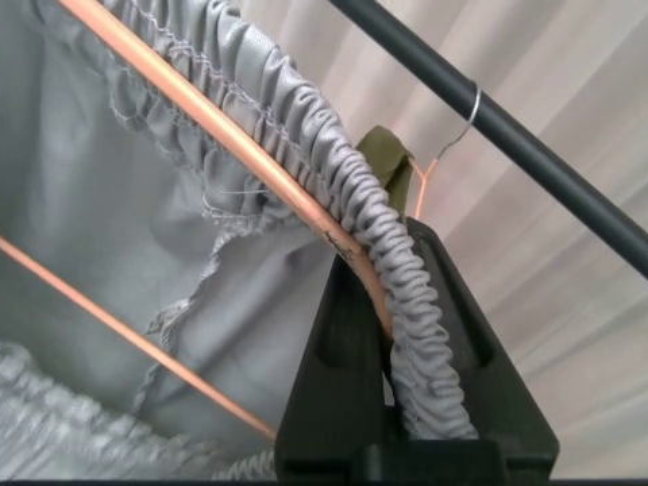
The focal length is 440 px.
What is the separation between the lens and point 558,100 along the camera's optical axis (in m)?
0.83

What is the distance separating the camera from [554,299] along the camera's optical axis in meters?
0.99

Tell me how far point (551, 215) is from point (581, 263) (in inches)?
4.98

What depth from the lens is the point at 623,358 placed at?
3.101 feet

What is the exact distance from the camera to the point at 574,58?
2.607 ft

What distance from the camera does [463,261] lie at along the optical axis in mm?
1107

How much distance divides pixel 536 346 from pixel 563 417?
0.744 ft

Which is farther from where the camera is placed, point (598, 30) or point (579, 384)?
point (579, 384)

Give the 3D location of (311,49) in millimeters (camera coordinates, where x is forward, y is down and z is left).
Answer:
(1151, -514, 34)

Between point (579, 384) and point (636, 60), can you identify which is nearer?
point (636, 60)

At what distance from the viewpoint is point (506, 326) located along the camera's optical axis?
109.2 centimetres

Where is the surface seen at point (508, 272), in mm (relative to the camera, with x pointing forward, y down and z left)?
(1035, 70, -449)

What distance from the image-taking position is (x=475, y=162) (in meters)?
0.99

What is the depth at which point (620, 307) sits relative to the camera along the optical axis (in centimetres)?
90.3

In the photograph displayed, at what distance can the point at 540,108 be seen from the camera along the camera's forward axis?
33.75 inches

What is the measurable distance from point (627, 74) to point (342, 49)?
0.64 metres

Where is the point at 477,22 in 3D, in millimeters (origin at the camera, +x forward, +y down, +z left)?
(884, -461, -319)

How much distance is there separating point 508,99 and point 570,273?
41.0cm

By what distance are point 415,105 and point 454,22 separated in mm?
196

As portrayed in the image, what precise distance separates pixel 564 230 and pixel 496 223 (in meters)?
0.15
